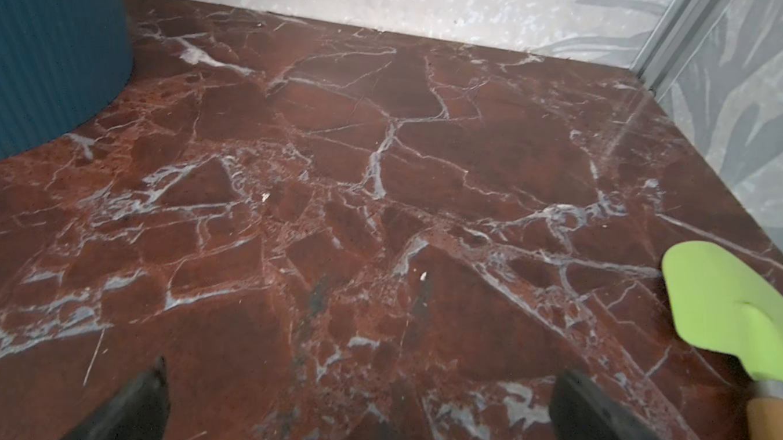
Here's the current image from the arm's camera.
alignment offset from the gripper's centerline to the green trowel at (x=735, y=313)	Right 0.20 metres, down 0.07 metres.
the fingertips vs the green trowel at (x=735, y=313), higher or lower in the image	Lower.
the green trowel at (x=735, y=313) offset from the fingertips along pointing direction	0.09 metres.
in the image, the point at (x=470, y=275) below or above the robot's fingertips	Above.
